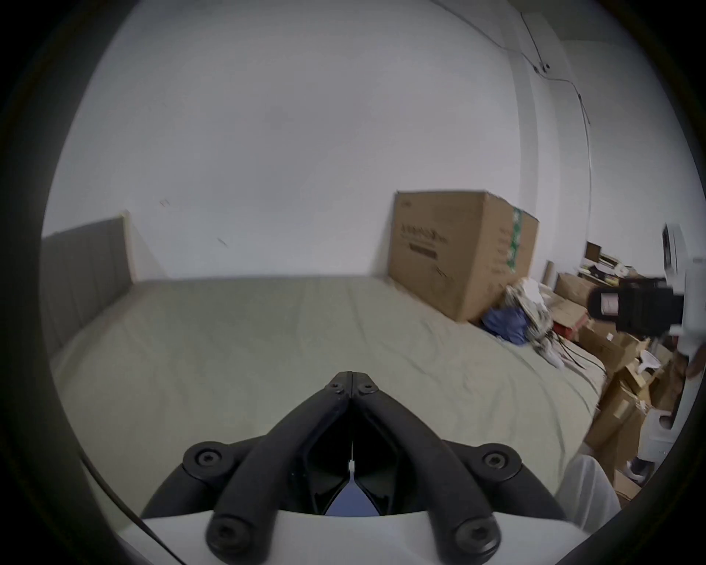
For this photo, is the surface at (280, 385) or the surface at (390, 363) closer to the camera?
The surface at (280, 385)
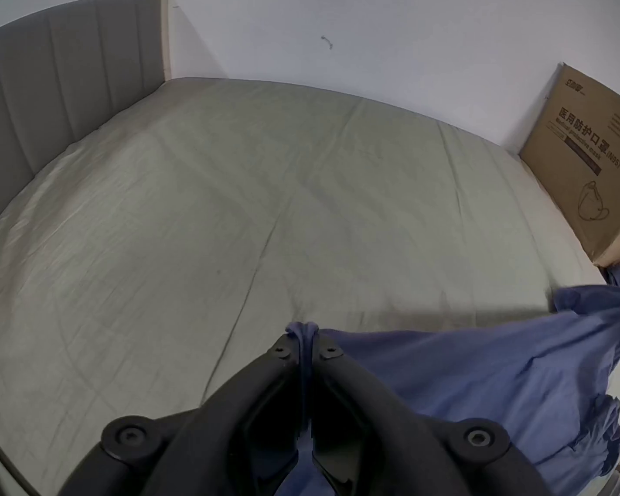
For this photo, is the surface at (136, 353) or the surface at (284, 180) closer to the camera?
The surface at (136, 353)
